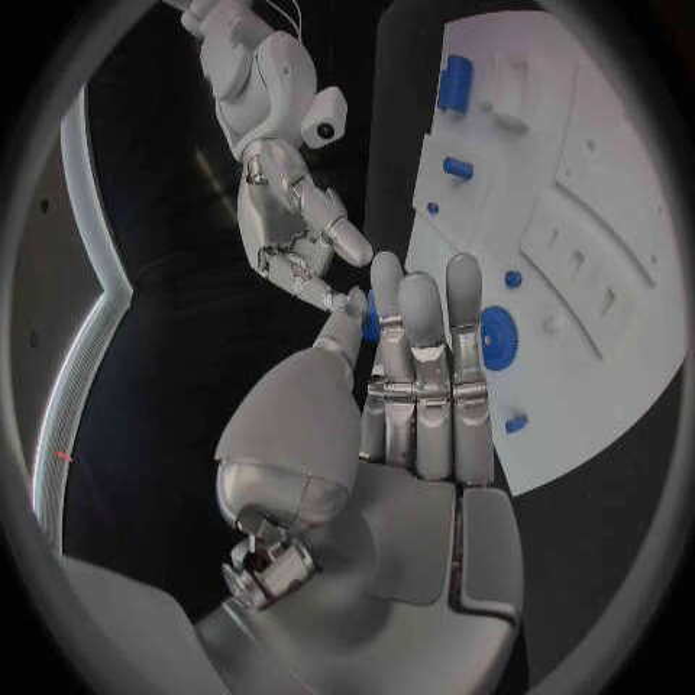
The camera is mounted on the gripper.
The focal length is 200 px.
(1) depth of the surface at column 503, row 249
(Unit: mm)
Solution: ~164 millimetres
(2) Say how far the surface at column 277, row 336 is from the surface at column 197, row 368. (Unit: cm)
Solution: ~37.9 centimetres
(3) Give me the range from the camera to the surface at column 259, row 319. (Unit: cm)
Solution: ~87.4 centimetres
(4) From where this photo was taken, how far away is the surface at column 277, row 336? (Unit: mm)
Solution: ~825 millimetres
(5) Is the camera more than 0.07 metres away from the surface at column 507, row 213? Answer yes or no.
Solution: Yes
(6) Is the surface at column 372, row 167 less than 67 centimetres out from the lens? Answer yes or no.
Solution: Yes
